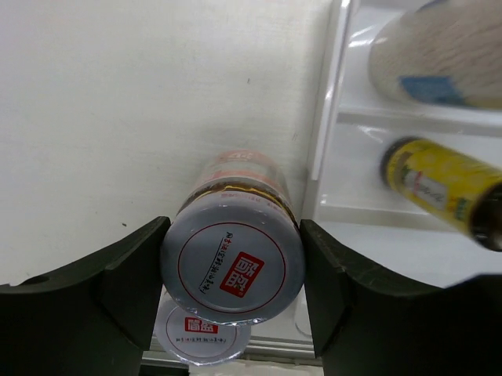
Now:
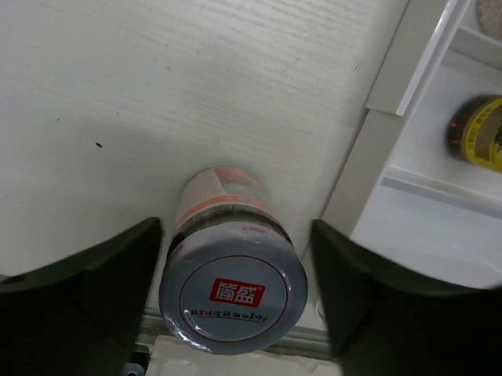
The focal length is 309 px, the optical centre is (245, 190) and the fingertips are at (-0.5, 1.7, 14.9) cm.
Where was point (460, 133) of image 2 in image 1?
[386, 174]
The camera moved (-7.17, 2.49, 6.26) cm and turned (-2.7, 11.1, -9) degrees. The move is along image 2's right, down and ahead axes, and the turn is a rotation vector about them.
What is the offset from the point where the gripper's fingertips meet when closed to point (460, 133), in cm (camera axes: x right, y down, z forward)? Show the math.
In image 1: (386, 174)
Lens distortion: small
With the camera's turn undone = (386, 174) rotated by (2.7, -11.1, 9) degrees = (321, 177)
Shift in x = 321 - 460 = -139 px
Pixels from centre = 321 - 245 = 76 px
Depth = (focal length * move right - pixels from centre * move ahead) / shift = (309 * (-7.17) - 76 * 6.26) / (-139) = (-2215.53 - 475.76) / (-139) = -2691.29 / (-139) = 19.4 cm
Right of the camera ≈ 13.7 cm
Down from the camera ≈ -3.7 cm
Offset = (right, down, depth) - fingertips = (13.7, -3.7, 19.4) - (-0.5, 1.7, 14.9) = (14.2, -5.4, 4.5) cm
Between the fingers? no
